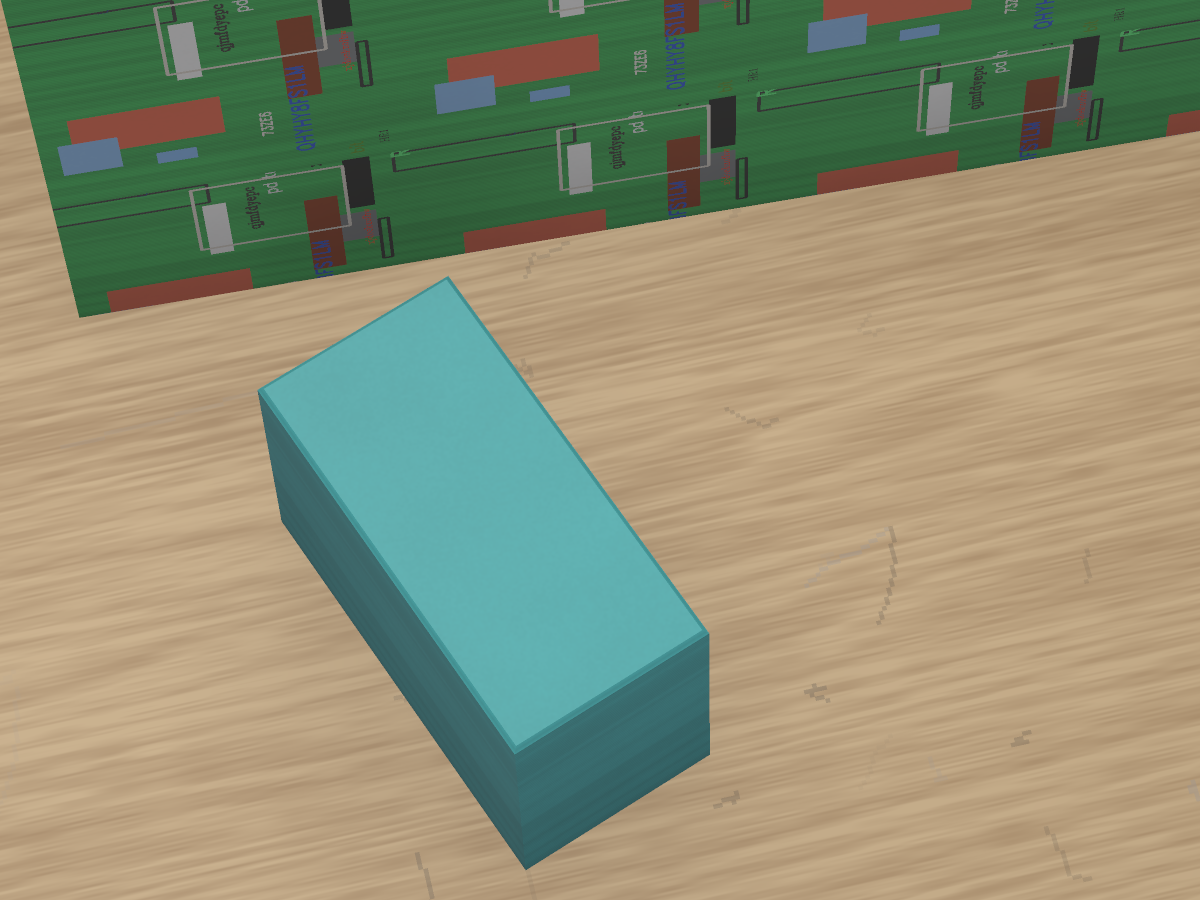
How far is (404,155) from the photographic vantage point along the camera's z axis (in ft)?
2.907

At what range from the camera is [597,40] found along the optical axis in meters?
0.862

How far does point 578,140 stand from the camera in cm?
89.2

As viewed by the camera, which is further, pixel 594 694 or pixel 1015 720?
pixel 1015 720

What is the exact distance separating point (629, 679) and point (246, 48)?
0.381 ft

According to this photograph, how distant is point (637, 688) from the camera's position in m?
0.837

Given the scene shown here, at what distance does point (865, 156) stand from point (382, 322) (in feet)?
0.337

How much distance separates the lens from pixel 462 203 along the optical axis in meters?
0.905

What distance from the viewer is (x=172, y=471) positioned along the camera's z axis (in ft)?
2.976

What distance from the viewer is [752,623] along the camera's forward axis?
89.3cm

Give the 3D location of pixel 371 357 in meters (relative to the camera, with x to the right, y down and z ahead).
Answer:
(-0.036, -0.015, 0.856)

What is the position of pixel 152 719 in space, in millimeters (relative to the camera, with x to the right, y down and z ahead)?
(-74, 45, 888)

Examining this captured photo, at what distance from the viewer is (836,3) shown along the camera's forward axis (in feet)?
2.838

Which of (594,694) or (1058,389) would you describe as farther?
(1058,389)

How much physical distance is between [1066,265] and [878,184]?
3.5 centimetres

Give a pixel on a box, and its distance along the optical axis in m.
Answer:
[488,571], 0.840 m

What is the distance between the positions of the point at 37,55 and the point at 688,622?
134 mm
